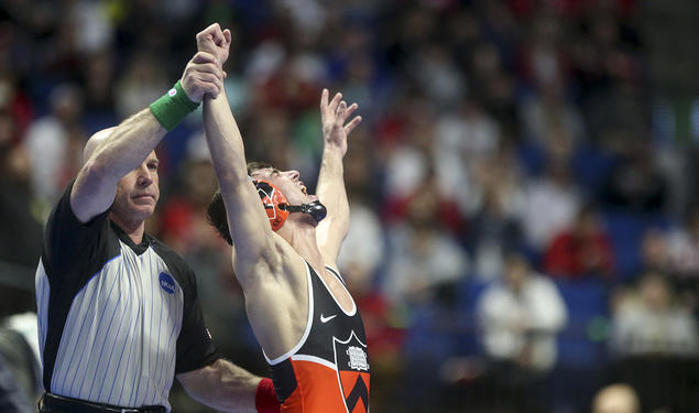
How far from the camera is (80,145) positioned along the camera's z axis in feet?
61.0

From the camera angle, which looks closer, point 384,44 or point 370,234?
point 370,234

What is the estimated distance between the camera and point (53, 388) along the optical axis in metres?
8.05

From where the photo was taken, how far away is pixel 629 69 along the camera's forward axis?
2909 cm

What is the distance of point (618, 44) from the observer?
29328 millimetres

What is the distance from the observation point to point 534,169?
81.8 ft

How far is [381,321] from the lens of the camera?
17.2 m

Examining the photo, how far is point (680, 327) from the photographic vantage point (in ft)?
63.9

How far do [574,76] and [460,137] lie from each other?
15.0 ft

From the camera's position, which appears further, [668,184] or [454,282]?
[668,184]

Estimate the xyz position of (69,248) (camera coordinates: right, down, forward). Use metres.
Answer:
(-1.16, 0.17, 7.69)

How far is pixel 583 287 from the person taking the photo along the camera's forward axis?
20844mm

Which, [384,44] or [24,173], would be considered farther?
[384,44]

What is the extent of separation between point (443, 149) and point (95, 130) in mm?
4840

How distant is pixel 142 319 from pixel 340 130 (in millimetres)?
2935

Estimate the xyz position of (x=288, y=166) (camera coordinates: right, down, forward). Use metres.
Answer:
(-0.62, -0.41, 18.97)

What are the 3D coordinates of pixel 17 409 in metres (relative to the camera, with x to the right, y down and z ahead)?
(-1.51, 0.92, 8.40)

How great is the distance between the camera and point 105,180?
732cm

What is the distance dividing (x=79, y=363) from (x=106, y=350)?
13 centimetres

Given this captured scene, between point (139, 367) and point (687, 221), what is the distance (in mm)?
16786

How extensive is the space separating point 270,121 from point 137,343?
11.7 m

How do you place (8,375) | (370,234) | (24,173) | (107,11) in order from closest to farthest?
(8,375), (24,173), (370,234), (107,11)

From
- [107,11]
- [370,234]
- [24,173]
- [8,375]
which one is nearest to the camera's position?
[8,375]
